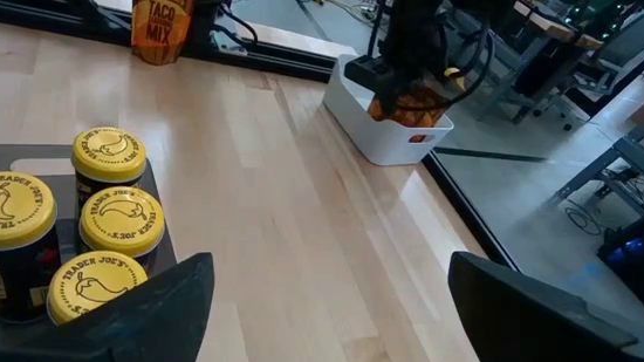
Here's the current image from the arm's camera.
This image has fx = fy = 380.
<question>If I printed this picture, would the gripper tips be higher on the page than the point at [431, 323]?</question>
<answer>Yes.</answer>
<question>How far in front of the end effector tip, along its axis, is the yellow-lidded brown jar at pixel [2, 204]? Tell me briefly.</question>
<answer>Close to 106 mm.</answer>
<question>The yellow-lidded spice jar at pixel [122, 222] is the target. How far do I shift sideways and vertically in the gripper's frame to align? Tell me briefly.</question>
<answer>It's 117 mm to the left and 34 mm down.</answer>
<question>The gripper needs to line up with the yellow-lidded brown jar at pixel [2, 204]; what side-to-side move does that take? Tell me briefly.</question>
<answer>I'd say 177 mm to the left.</answer>
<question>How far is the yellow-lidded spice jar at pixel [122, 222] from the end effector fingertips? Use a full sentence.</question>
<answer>The fingertips are 172 mm from the yellow-lidded spice jar at pixel [122, 222].</answer>
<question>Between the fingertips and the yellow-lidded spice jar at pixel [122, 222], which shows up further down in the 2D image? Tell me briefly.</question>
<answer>The fingertips are further down in the 2D image.</answer>
